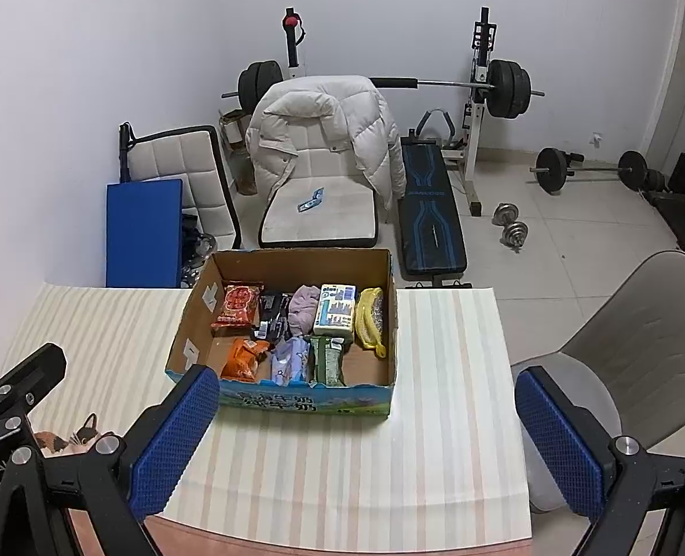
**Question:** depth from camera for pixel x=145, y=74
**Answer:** 100.9 centimeters

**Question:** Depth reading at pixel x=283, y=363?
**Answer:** 51.3 centimeters

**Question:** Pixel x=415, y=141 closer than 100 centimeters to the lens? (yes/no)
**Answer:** No

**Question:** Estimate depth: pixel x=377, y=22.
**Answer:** 146.1 centimeters

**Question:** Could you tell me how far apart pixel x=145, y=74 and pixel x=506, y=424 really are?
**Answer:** 146.3 centimeters

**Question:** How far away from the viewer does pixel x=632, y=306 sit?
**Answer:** 58.7 centimeters

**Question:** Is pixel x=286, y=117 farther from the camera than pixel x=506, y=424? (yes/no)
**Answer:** Yes

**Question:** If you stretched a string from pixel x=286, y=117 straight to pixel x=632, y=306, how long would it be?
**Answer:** 119.5 centimeters

